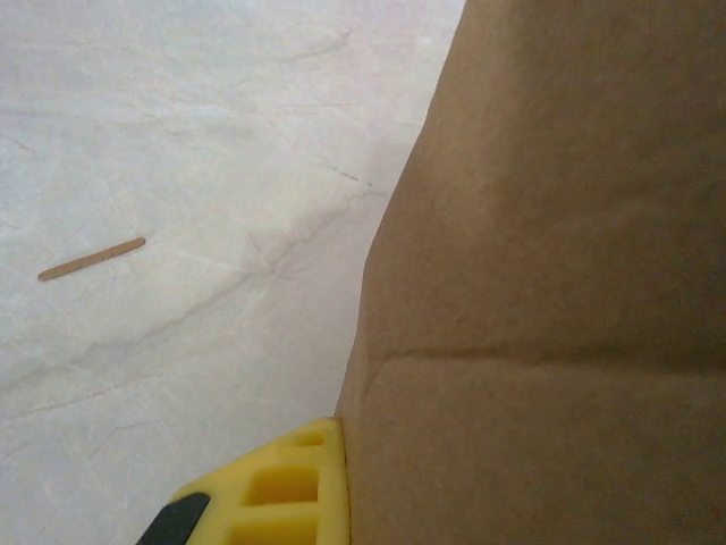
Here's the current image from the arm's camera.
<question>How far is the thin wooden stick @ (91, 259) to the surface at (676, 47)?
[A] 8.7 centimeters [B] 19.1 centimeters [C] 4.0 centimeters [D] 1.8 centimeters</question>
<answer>[B]</answer>
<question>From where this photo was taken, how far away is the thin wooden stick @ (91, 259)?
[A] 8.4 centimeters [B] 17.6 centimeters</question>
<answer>[B]</answer>
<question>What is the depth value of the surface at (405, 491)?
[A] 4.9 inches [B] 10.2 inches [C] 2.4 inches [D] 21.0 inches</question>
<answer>[C]</answer>
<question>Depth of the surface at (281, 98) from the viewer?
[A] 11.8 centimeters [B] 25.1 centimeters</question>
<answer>[B]</answer>
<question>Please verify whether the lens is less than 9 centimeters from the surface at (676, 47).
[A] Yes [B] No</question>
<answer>[A]</answer>
